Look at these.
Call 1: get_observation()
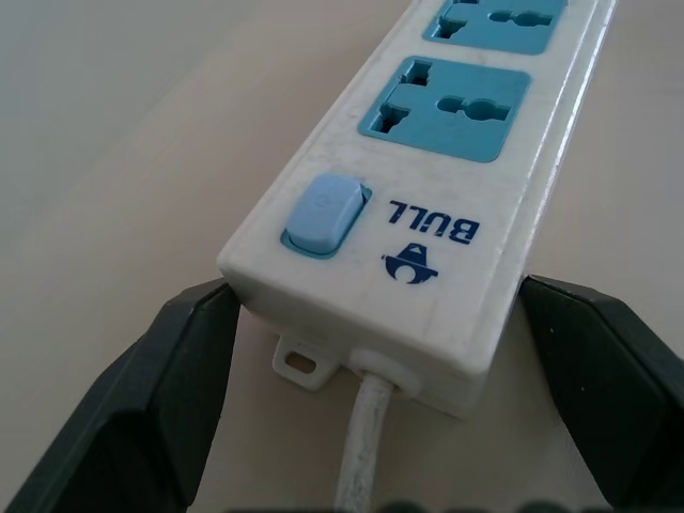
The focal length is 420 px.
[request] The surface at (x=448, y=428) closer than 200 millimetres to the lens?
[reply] Yes.
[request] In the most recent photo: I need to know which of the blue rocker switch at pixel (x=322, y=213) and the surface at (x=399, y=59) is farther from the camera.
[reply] The surface at (x=399, y=59) lies farther out.
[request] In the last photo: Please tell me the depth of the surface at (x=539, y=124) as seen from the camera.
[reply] It's roughly 90 millimetres from the lens.
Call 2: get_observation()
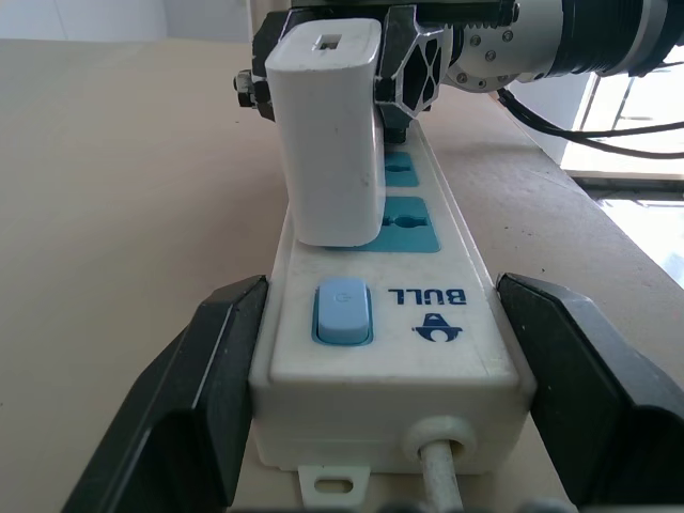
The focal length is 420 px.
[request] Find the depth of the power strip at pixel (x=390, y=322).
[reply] It's about 95 millimetres away.
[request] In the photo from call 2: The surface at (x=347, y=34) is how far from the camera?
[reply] 99 millimetres, roughly.
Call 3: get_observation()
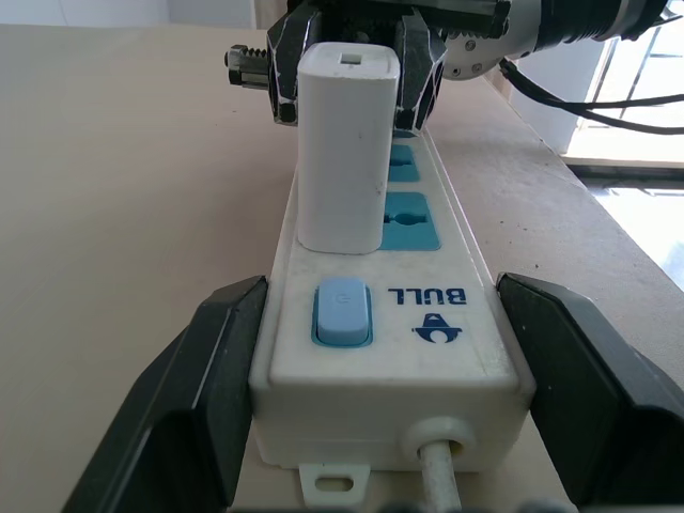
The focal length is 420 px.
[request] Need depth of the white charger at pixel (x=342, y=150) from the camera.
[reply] The white charger at pixel (x=342, y=150) sits about 98 millimetres away.
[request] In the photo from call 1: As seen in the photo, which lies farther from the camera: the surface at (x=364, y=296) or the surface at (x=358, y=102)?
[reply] The surface at (x=358, y=102).
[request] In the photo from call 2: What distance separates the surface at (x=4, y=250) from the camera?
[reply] It's roughly 176 millimetres from the lens.
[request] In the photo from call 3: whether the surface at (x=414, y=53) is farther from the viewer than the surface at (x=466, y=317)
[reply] Yes.
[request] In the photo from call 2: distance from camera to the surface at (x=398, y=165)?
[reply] Somewhere near 171 millimetres.
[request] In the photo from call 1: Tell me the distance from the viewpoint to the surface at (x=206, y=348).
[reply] Close to 78 millimetres.
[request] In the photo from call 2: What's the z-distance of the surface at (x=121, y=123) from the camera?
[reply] Its depth is about 307 millimetres.
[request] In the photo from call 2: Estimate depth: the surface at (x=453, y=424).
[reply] The depth is 85 millimetres.
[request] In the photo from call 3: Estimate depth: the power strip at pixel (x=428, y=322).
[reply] I'd estimate 95 millimetres.
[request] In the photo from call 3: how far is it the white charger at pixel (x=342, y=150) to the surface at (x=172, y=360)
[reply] Roughly 59 millimetres.
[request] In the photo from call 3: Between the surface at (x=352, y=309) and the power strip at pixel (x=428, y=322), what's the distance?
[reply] It's about 17 millimetres.
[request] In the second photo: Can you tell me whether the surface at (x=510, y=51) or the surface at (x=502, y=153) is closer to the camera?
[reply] The surface at (x=510, y=51), I think.
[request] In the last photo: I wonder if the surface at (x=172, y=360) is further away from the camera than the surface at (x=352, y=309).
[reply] No.
